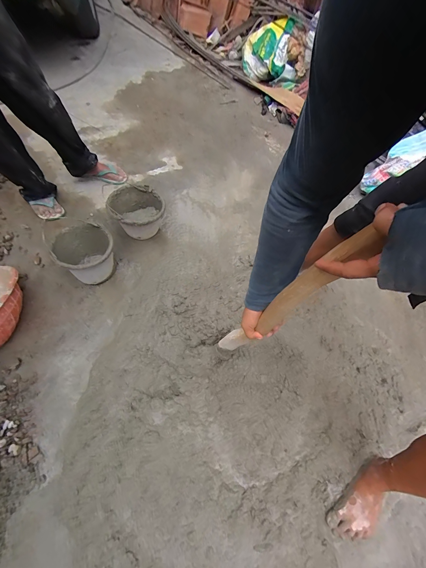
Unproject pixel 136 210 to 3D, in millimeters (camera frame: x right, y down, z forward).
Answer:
(-364, -351, 1200)

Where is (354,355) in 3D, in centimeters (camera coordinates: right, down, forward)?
(47.5, 23.8, 84.6)

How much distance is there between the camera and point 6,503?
26.68 inches

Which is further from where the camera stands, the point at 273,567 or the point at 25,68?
the point at 25,68

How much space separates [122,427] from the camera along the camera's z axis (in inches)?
28.84

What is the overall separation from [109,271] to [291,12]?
208.0 cm

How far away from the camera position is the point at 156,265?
3.597 feet

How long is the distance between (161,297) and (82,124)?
1297mm

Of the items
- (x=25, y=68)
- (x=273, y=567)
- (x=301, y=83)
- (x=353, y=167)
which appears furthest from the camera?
(x=301, y=83)

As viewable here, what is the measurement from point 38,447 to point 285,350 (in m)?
0.802

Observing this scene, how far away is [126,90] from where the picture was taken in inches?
68.46

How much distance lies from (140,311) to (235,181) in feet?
2.960

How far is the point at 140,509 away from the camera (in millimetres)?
630

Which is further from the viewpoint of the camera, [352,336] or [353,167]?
[352,336]

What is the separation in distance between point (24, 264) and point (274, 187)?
3.736ft

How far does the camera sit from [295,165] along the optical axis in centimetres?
32.0

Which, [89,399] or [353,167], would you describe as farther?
[89,399]

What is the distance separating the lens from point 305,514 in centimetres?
64.3

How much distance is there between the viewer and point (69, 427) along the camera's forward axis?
0.784m

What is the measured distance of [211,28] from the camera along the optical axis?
2.073m

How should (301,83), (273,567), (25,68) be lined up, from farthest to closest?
(301,83) > (25,68) > (273,567)

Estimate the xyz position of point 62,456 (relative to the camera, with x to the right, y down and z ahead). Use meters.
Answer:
(-0.448, 0.515, 0.753)

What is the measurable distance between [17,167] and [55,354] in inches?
30.07
